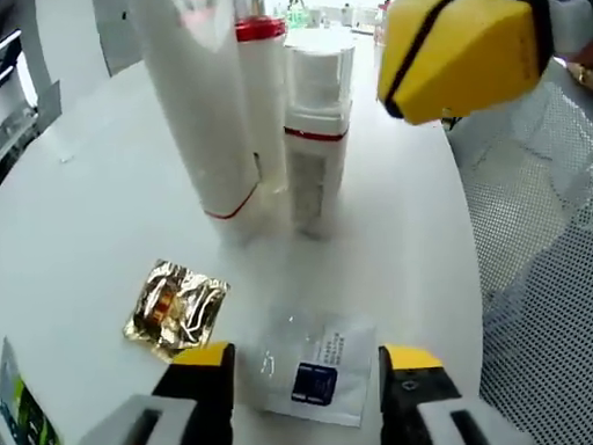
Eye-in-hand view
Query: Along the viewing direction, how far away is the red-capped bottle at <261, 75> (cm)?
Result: Around 11.5 centimeters.
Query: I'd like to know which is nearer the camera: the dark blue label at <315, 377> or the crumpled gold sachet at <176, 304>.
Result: That's the dark blue label.
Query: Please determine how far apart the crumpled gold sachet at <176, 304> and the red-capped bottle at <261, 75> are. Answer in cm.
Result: It's about 14.6 centimeters.
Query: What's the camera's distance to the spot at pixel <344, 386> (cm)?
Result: The spot at pixel <344, 386> sits about 11.0 centimeters away.
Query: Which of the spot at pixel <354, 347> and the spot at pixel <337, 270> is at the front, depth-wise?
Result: The spot at pixel <354, 347> is nearer.
